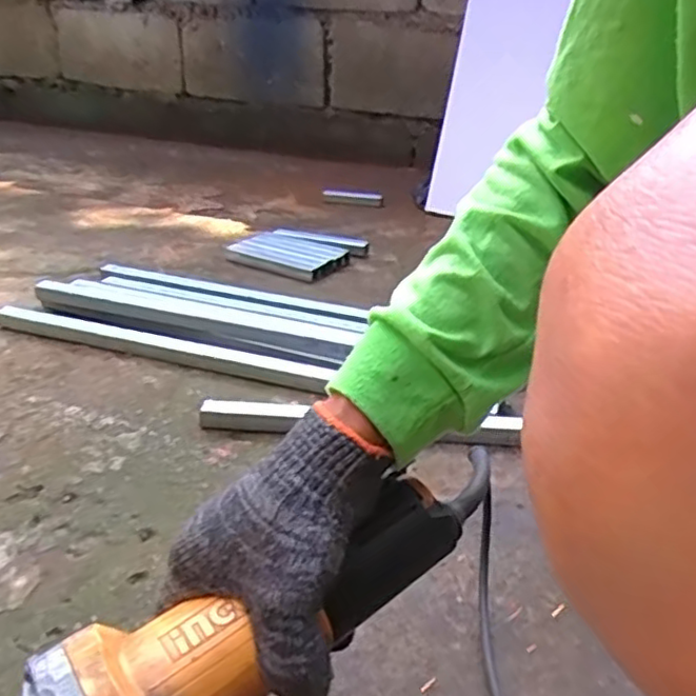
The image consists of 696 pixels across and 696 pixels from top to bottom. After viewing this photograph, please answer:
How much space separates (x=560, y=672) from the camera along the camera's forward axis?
450mm

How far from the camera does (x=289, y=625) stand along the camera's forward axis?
301 mm

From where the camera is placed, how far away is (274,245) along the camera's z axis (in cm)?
107.3

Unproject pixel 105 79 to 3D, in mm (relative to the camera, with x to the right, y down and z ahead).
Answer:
(-639, -709, 1754)

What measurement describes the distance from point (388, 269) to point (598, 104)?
28.50 inches

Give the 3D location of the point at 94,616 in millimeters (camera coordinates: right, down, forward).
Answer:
(-173, 183, 478)

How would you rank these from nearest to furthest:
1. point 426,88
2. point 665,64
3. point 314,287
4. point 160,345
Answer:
point 665,64
point 160,345
point 314,287
point 426,88

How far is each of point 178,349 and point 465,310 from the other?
0.49 m

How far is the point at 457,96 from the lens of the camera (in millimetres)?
1257

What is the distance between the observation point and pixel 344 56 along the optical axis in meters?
1.51

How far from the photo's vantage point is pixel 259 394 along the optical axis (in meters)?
0.72

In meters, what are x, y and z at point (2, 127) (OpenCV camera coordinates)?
(-0.946, -0.604, 1.832)

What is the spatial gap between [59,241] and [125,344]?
43.0cm

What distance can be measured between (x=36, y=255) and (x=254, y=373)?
1.685 ft

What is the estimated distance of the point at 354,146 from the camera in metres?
1.60

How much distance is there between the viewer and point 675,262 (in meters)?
0.10

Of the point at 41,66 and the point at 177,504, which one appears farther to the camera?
the point at 41,66

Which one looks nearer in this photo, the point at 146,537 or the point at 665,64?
the point at 665,64

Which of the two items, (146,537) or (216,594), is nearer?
(216,594)

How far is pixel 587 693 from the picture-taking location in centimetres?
43.8

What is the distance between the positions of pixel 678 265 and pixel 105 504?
0.56 metres

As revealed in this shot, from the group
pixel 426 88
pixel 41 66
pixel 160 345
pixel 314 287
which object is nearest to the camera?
pixel 160 345

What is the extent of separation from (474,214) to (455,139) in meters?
0.99
